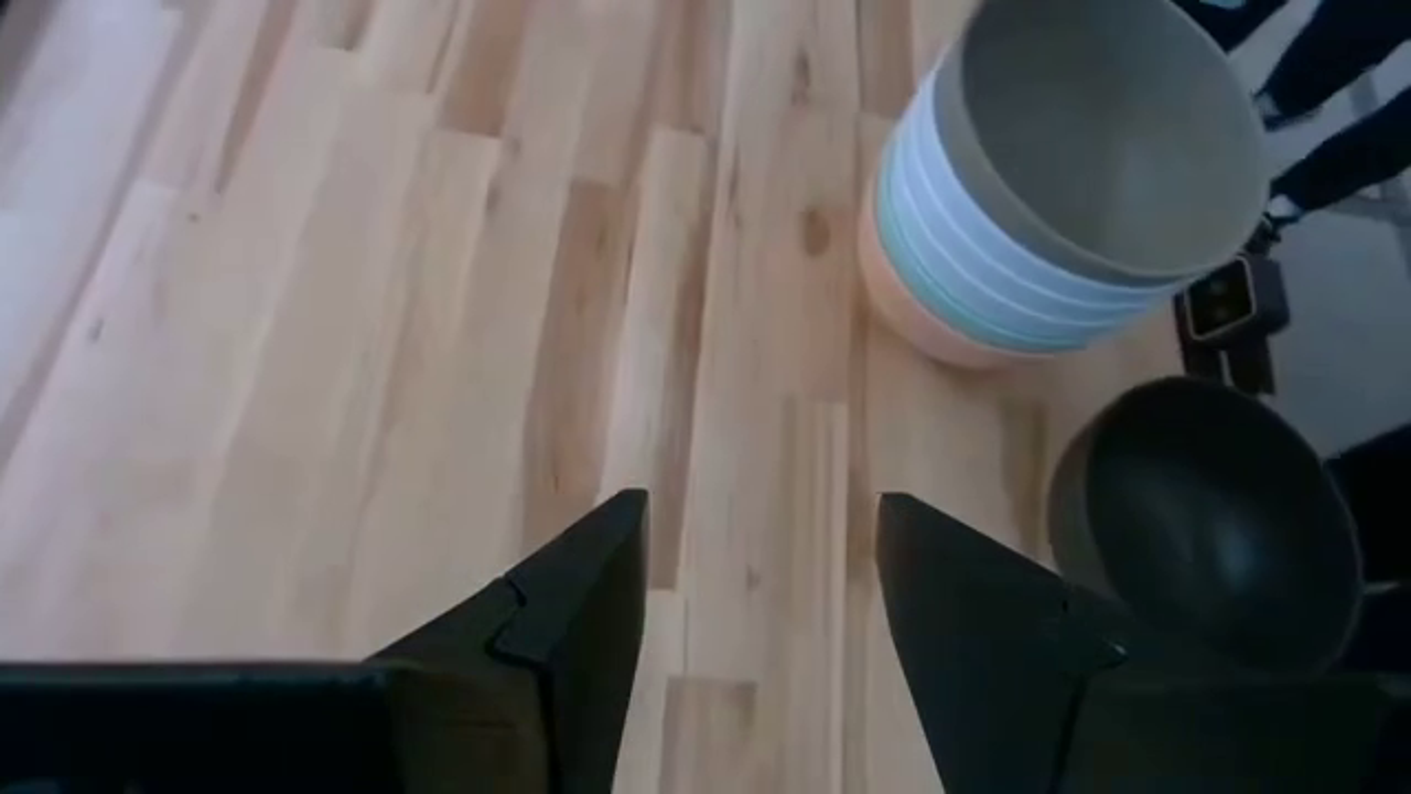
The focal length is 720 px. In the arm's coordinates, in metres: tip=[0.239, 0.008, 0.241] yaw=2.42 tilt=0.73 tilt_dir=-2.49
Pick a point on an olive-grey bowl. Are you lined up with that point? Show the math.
Olive-grey bowl: at (1105, 111)
Where the gripper would land if lowered vertically: (644, 630)
Error right in the image ≈ 0.204 m
Error up in the image ≈ 0.231 m
Image right, in the arm's axes = (cos(yaw), sin(yaw)) = (cos(2.42), sin(2.42)) = (-0.751, 0.661)
Image up, in the arm's axes = (-sin(yaw), cos(yaw)) = (-0.661, -0.751)
Move = error right × image right + error up × image up = 0.204 × (-0.751, 0.661) + 0.231 × (-0.661, -0.751) = (-0.306, -0.039) m
Goal = tip + move = (0.239, 0.008) + (-0.306, -0.039) = (-0.067, -0.031) m
Length of the move = √((-0.306)² + (-0.039)²) = 0.308 m
Lined up (within 0.02 m)? 0.308 ≥ 0.02, so no
